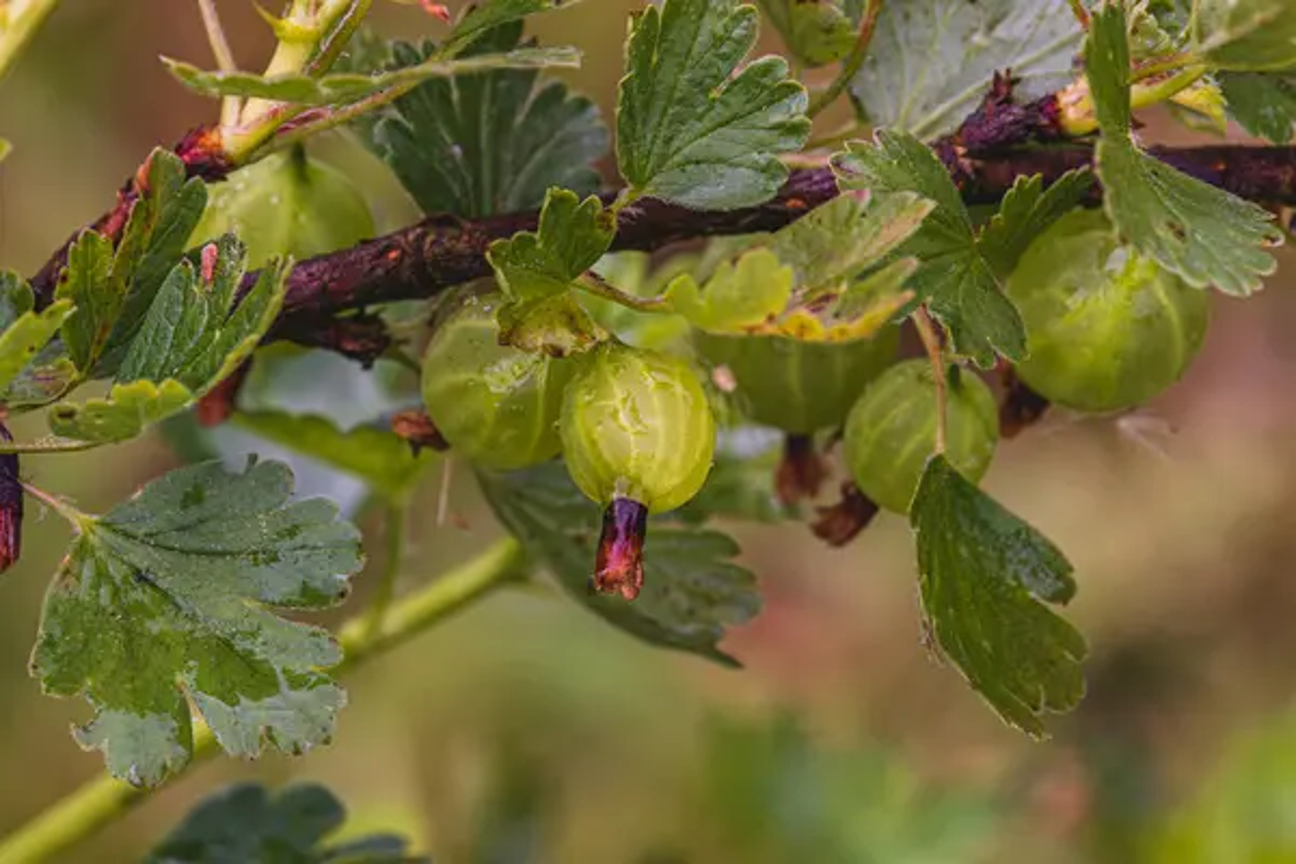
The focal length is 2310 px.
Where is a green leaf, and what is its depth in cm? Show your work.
Pixel: (361, 83)
Opposite edges: (189, 87), (577, 61)
Apparent size = √((577 - 189)² + (87 - 61)²) = 389 px
True size ≈ 2.9 cm
Depth = focal length · true size / apparent size = 2310 · 2.9 / 389 = 17.2 cm
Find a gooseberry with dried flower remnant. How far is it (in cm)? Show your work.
Pixel: (633, 448)
Opposite edges: (625, 597), (640, 351)
Apparent size = √((640 - 625)² + (597 - 351)²) = 246 px
True size ≈ 2.0 cm
Depth = focal length · true size / apparent size = 2310 · 2.0 / 246 = 18.8 cm
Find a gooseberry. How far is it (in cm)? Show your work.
Pixel: (1102, 318)
Opposite edges: (1033, 243), (1167, 385)
Apparent size = √((1167 - 1033)² + (385 - 243)²) = 195 px
True size ≈ 1.8 cm
Depth = focal length · true size / apparent size = 2310 · 1.8 / 195 = 21.3 cm
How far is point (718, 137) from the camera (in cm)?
19.0
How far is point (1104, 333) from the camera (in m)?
0.214
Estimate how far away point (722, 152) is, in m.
0.190
